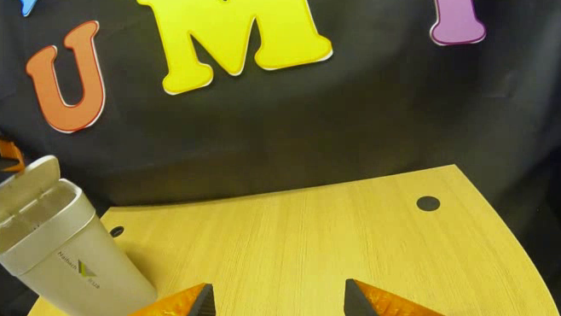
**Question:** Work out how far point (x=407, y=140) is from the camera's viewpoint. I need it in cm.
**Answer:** 59.9 centimetres.

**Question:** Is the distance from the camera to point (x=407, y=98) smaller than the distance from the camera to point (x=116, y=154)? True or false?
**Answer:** true

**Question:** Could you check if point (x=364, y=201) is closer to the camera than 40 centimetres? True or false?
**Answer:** false

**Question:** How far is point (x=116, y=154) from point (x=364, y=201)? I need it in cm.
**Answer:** Looks like 65.4 centimetres.

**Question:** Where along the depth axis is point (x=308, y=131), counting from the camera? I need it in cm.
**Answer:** It's about 59.7 centimetres away.

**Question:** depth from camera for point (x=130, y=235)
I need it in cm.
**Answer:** 66.1 centimetres.

